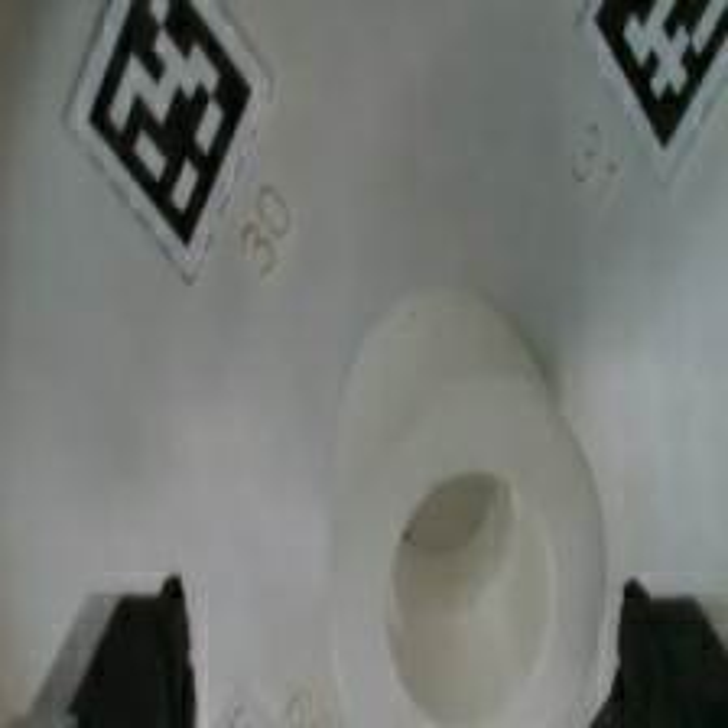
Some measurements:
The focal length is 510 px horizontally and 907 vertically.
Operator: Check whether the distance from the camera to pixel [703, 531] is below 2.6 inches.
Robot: no
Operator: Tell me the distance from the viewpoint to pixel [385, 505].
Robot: roughly 2.9 inches
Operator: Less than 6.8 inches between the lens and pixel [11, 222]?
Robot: yes
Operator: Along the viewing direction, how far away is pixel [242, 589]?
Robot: roughly 4.1 inches
